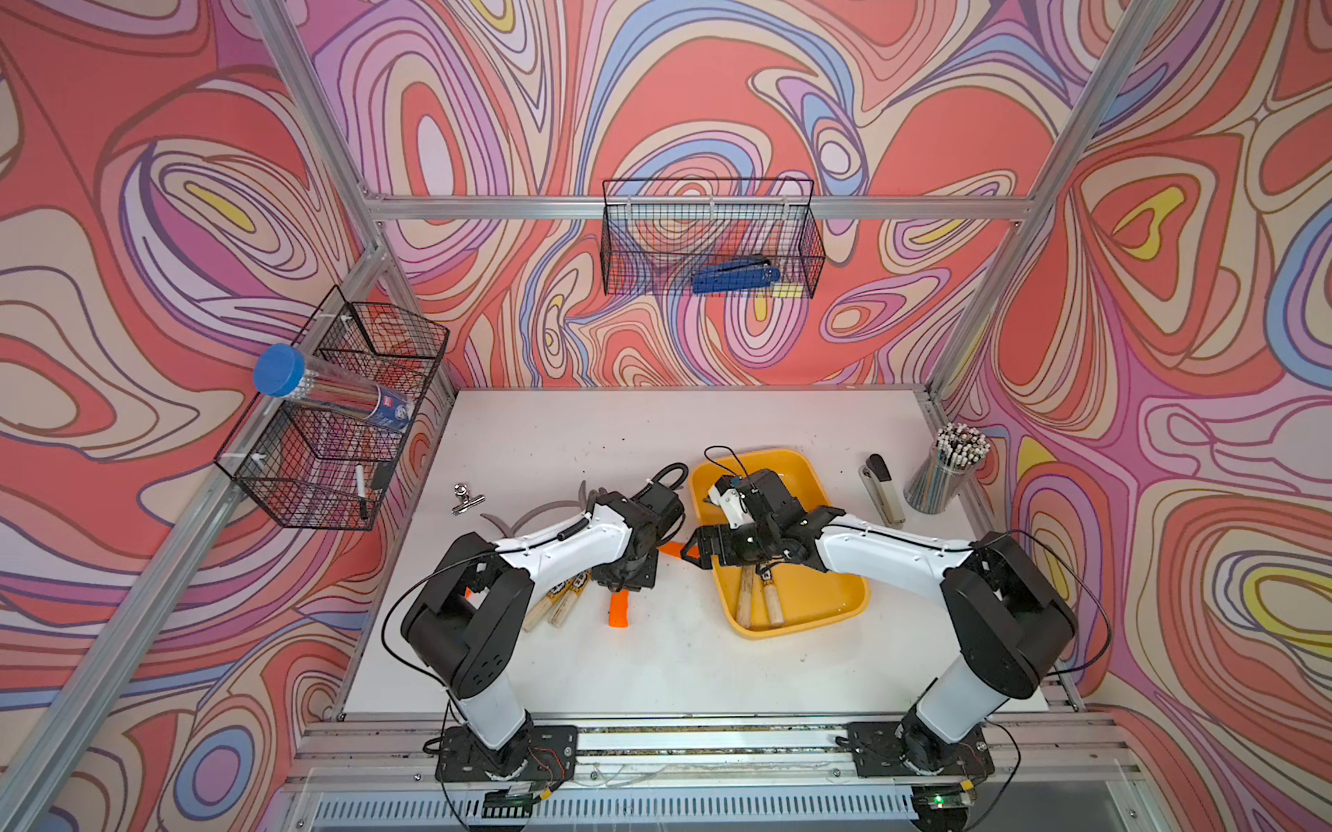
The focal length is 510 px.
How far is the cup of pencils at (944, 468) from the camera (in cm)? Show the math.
Edges: (912, 509), (975, 427)
Physical span ≈ 20.2 cm
Apparent span = √((975 − 912)² + (509 − 427)²) = 103 px
Depth = focal length × physical span / apparent span = 510 × 20.2 / 103 = 100.0 cm
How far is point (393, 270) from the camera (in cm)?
97.9
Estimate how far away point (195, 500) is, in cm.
59.4
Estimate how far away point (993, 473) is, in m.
1.057
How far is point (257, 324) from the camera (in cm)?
69.0
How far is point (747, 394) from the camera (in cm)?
127.0
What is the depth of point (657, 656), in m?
0.844
